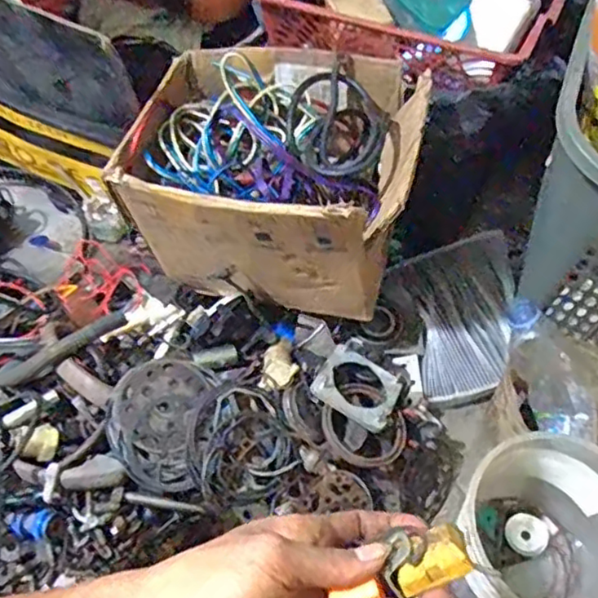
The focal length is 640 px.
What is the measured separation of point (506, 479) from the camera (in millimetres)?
708

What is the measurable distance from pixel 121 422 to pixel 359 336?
314 mm

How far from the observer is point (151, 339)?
77.3 centimetres

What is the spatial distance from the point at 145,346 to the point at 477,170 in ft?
1.519

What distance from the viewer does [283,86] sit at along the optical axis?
0.729 metres

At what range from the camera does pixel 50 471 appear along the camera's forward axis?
0.636 m

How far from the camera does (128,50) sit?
0.854 m

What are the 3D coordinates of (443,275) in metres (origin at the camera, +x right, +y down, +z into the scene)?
(0.191, -0.031, 0.841)

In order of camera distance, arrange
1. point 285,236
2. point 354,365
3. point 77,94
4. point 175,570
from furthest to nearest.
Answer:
point 77,94
point 354,365
point 285,236
point 175,570

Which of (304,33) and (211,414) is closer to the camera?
(211,414)

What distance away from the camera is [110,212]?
922 mm

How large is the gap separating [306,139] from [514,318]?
1.127 feet

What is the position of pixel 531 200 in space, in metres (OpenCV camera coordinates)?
(0.298, -0.127, 0.813)

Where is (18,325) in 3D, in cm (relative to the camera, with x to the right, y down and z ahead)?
(-33.8, 3.1, 78.3)

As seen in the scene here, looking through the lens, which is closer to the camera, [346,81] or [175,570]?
[175,570]

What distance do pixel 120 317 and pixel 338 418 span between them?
0.263m

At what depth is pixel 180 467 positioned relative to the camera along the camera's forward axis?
0.647 meters

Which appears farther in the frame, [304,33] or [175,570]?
[304,33]

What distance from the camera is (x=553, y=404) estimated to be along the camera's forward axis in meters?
0.709

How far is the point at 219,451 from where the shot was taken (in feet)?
2.149

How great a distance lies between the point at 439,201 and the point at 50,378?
0.506 m

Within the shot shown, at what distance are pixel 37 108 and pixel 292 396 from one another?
50.0 centimetres

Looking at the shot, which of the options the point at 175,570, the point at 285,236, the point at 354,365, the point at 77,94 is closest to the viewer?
the point at 175,570
